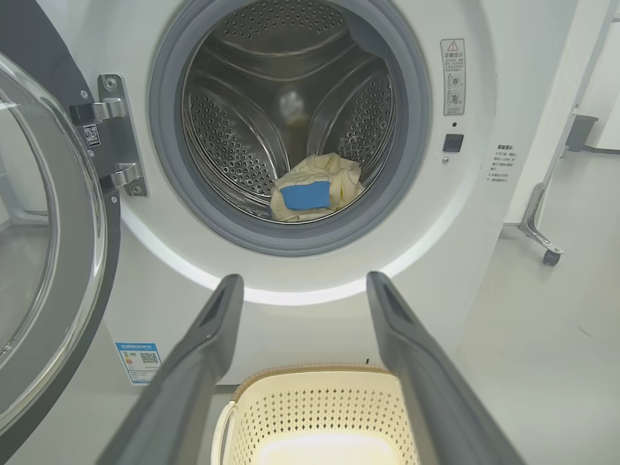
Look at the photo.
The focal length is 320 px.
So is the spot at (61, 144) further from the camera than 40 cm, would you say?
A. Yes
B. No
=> B
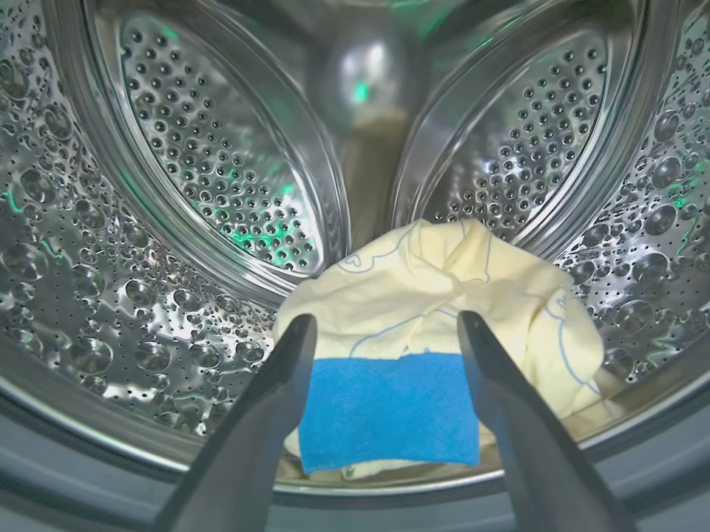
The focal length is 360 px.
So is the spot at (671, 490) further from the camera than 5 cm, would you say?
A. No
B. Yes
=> B
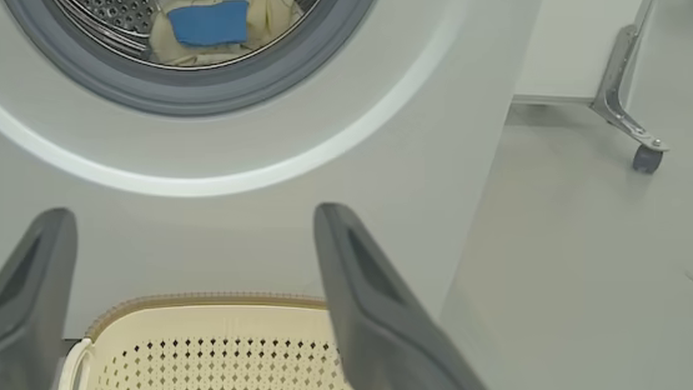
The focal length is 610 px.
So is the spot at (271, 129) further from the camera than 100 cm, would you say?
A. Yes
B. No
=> B
